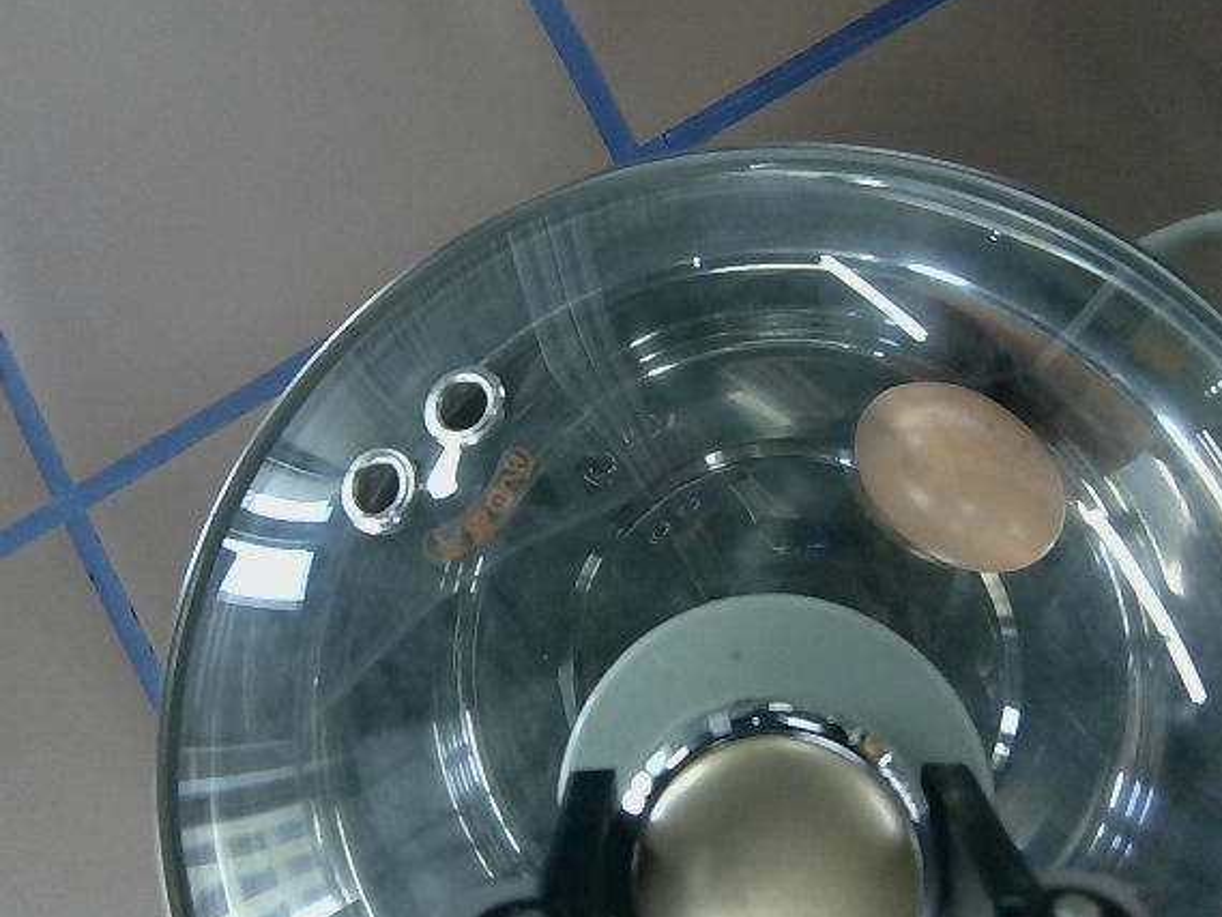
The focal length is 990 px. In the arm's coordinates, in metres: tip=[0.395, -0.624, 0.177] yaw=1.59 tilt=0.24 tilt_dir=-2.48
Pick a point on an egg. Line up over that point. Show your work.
Egg: pixel (961, 479)
Where the gripper would land: (767, 823)
Error right in the image ≈ 0.043 m
Error up in the image ≈ 0.060 m
Image right, in the arm's axes = (cos(yaw), sin(yaw)) = (cos(1.59), sin(1.59)) = (-0.019, 1.000)
Image up, in the arm's axes = (-sin(yaw), cos(yaw)) = (-1.000, -0.019)
Move = error right × image right + error up × image up = 0.043 × (-0.019, 1.000) + 0.060 × (-1.000, -0.019) = (-0.061, 0.042) m
Target = tip + move = (0.395, -0.624) + (-0.061, 0.042) = (0.334, -0.582) m
Distance to move = √((-0.061)² + 0.042²) = 0.074 m
Already lined up (within 0.02 m)? 0.074 ≥ 0.02, so no
